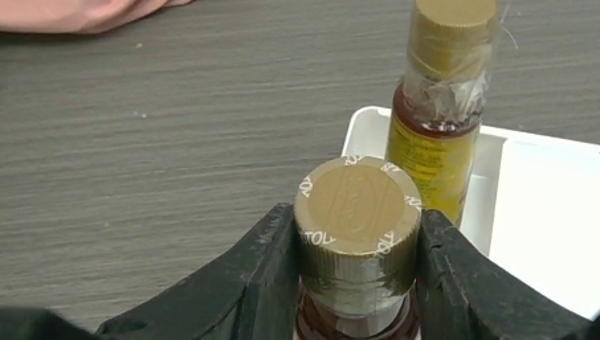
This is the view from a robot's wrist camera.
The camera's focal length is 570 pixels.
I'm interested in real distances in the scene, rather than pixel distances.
The distance of the spot at pixel (96, 127) from the spot at pixel (423, 27) is about 9.9 inches.
Measured from the camera, the spot at pixel (188, 232) is 12.6 inches away.
The camera sees the spot at pixel (142, 58) at a depth of 16.3 inches.
The camera sees the spot at pixel (507, 185) at a depth of 11.8 inches.
The camera's distance to the spot at pixel (423, 27) is greater than its distance to the spot at pixel (367, 338) by 2.0 inches.
In the real scene, the spot at pixel (142, 58) and the spot at pixel (188, 232) are separated by 6.1 inches, point to point.
Between the spot at pixel (25, 162) and the spot at pixel (507, 185), the distance is 11.0 inches.
The depth of the spot at pixel (96, 127) is 14.7 inches.
